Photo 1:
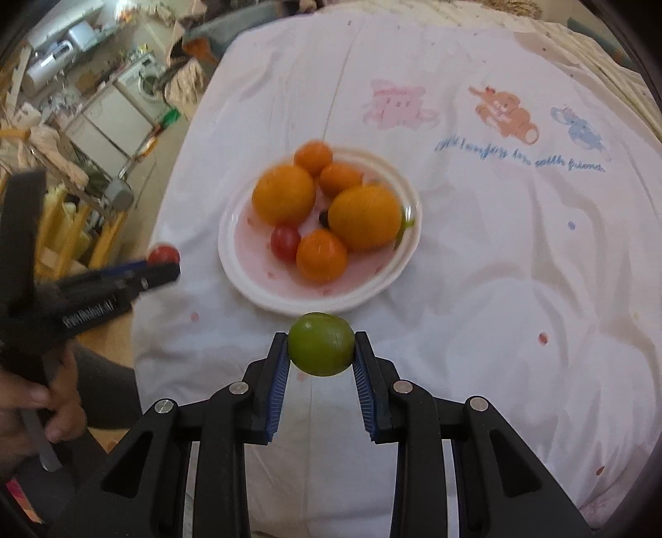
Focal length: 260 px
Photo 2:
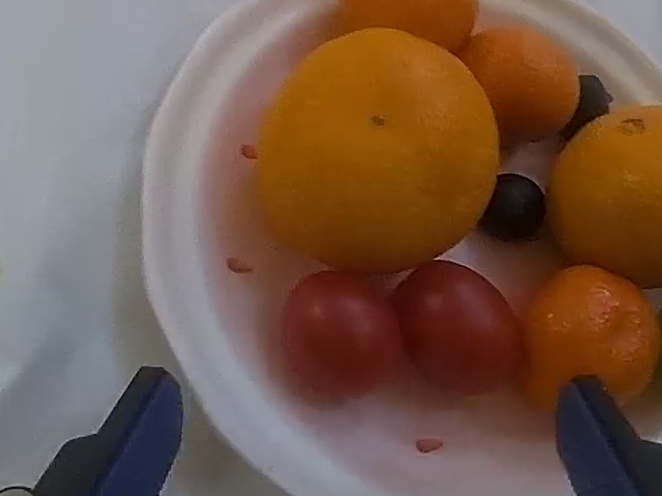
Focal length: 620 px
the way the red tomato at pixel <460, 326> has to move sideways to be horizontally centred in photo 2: left.
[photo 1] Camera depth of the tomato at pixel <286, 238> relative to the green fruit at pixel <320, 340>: farther.
